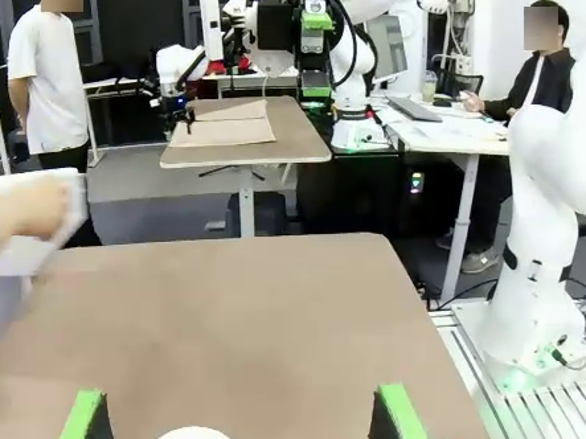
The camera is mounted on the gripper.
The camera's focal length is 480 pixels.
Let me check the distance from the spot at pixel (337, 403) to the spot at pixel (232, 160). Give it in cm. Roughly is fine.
119 cm
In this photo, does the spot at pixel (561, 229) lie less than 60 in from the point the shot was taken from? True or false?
True
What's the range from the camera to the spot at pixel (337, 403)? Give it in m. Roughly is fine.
0.48 m
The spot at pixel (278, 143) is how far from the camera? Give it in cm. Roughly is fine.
175 cm
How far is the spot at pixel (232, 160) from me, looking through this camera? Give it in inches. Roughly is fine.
62 in
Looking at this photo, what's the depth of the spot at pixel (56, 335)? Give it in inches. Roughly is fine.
23 in
